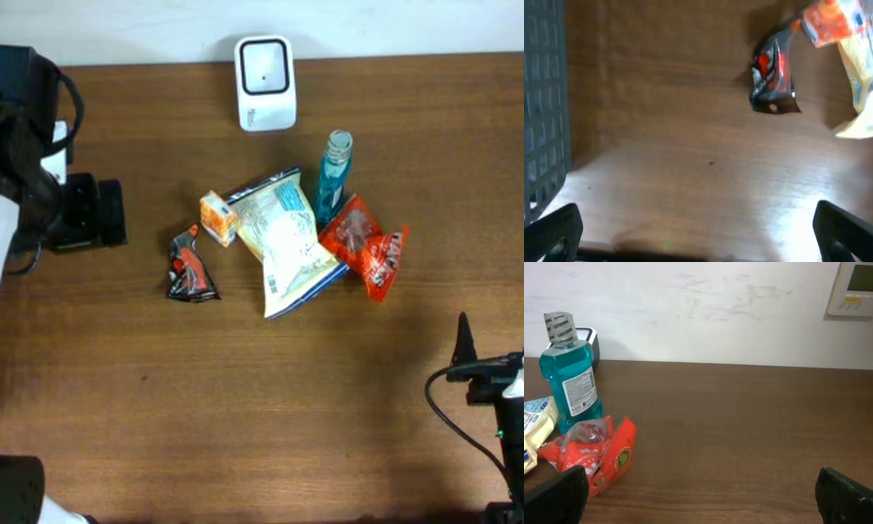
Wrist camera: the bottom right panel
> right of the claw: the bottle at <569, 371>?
No
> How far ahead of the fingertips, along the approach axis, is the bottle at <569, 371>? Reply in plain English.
I'd say 217 mm.
